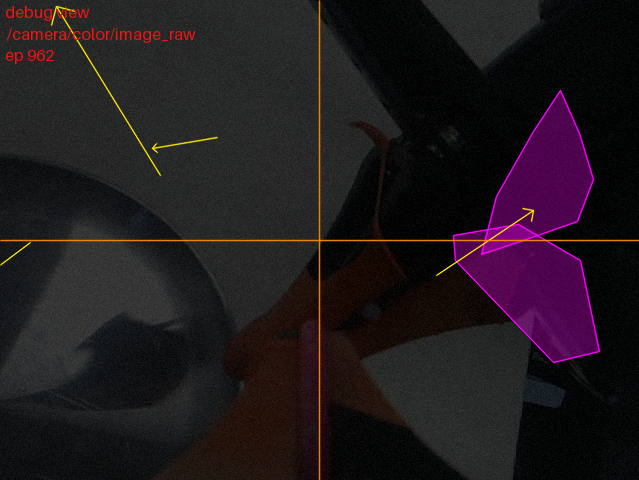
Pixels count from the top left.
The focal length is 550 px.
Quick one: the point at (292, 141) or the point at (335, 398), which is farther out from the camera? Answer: The point at (292, 141)
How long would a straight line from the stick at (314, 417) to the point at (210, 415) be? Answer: 249 millimeters
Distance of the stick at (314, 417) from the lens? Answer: 83 millimeters
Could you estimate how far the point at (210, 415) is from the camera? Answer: 314 millimeters
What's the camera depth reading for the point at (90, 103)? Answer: 350 millimeters
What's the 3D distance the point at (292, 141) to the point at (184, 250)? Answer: 122 millimeters
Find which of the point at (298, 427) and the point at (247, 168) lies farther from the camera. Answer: The point at (247, 168)
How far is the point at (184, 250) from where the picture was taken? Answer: 331 millimeters
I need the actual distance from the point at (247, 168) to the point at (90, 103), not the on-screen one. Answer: 107 millimeters
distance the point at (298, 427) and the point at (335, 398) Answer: 10 millimeters
